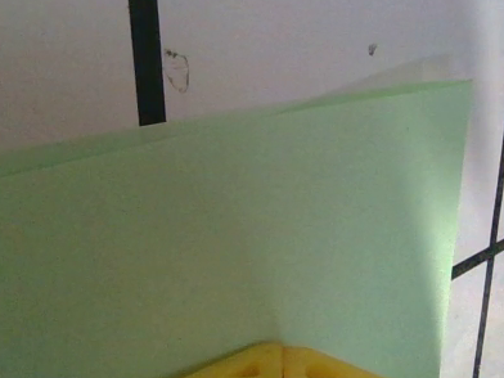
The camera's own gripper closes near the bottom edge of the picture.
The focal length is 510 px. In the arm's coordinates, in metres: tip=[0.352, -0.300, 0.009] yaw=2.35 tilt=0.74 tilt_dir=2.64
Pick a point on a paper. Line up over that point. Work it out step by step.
Paper: at (181, 248)
Going straight down, the gripper lands at: (273, 369)
Offset right in the picture ≈ -0.018 m
Offset up in the picture ≈ 0.029 m
Picture right, in the arm's axes = (cos(yaw), sin(yaw)) = (cos(2.35), sin(2.35)) = (-0.703, 0.711)
Picture up, in the arm's axes = (-sin(yaw), cos(yaw)) = (-0.711, -0.703)
Move = offset right × picture right + offset up × picture up = -0.018 × (-0.703, 0.711) + 0.029 × (-0.711, -0.703) = (-0.008, -0.033) m
Target = tip + move = (0.352, -0.300) + (-0.008, -0.033) = (0.344, -0.333) m
Distance to move = √((-0.008)² + (-0.033)²) = 0.034 m
Lined up already (within 0.02 m)? 0.034 ≥ 0.02, so no
